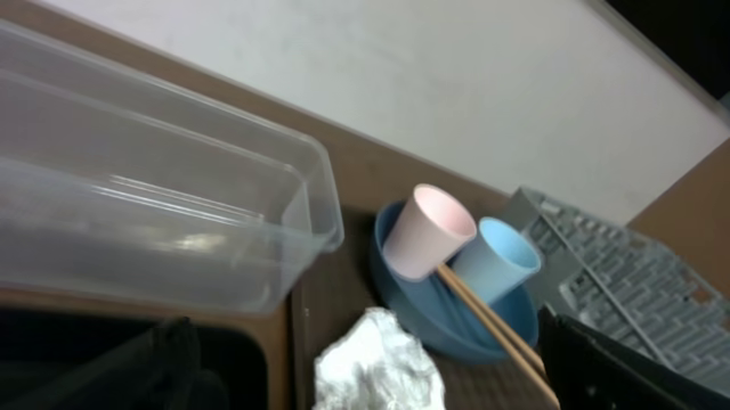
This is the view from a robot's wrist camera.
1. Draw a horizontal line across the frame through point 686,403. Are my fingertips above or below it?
Above.
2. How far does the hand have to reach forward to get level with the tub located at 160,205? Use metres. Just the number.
0.102
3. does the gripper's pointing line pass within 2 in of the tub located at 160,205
No.
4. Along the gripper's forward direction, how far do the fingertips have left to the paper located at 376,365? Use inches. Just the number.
4.9
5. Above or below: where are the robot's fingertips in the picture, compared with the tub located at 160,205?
Below.
